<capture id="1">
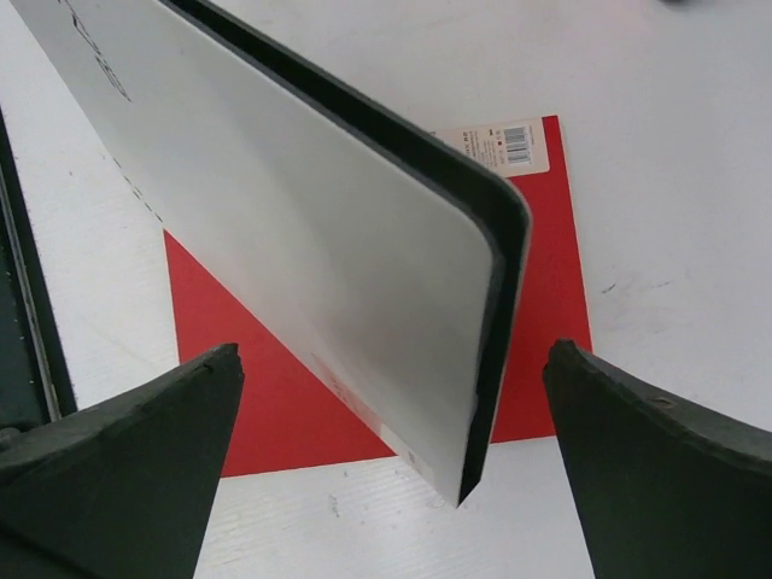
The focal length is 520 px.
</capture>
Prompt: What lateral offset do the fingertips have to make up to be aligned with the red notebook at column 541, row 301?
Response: 10.8 cm right

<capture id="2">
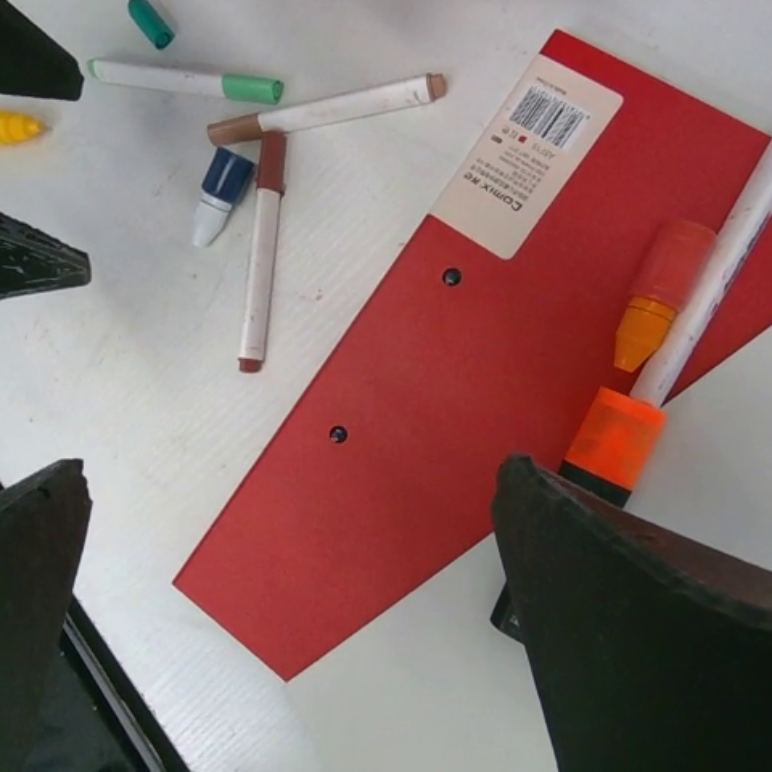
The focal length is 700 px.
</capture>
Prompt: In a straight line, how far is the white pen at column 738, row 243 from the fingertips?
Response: 21.0 cm

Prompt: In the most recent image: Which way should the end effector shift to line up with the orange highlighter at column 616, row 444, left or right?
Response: right

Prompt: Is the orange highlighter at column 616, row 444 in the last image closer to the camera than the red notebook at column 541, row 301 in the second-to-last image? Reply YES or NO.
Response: YES

